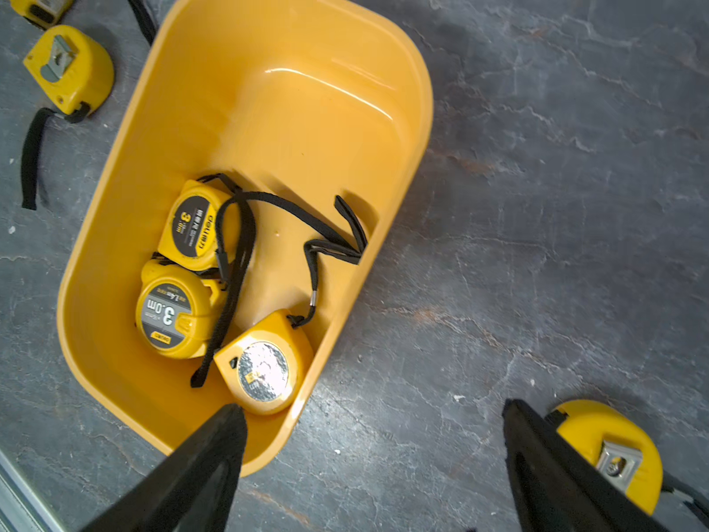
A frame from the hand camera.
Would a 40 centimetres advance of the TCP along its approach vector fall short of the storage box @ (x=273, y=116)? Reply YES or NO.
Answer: NO
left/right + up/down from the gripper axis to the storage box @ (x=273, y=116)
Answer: left by 7.6 centimetres and up by 7.7 centimetres
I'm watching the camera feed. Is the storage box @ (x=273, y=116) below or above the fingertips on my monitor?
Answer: above
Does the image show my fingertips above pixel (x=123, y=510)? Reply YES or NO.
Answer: YES
